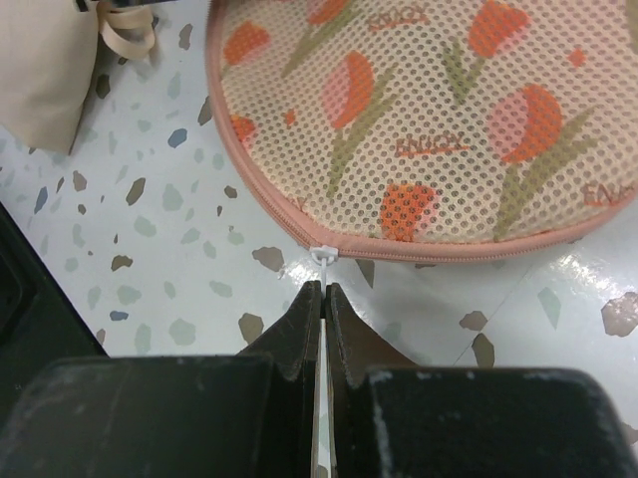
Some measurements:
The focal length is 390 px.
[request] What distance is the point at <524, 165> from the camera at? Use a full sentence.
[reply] The depth at the point at <524, 165> is 4.8 in.
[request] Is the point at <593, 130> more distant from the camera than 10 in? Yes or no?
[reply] No.
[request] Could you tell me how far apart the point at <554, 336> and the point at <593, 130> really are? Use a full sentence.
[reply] The real-world distance between the point at <554, 336> and the point at <593, 130> is approximately 3.0 in.
